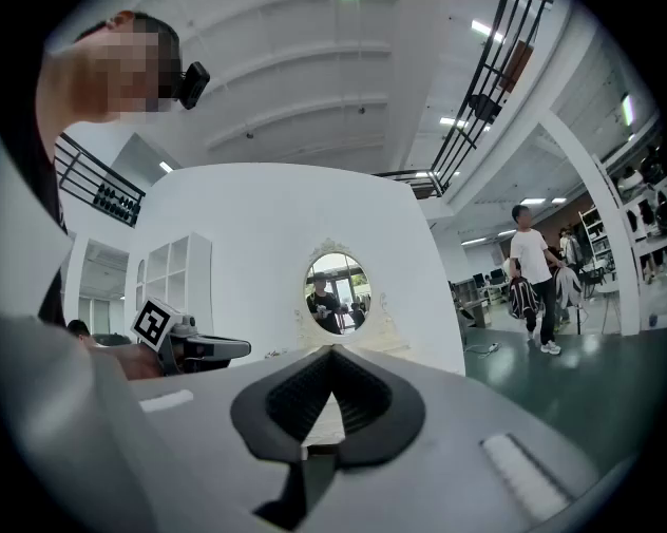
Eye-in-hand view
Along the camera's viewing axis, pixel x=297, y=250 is 1.15 m out.
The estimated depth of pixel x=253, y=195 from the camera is 1.33 m.
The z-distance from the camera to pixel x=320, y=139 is 3.79 m.
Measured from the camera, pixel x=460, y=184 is 2.32 m away.
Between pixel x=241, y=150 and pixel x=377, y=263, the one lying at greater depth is pixel x=241, y=150.
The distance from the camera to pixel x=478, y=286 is 3.50 m.
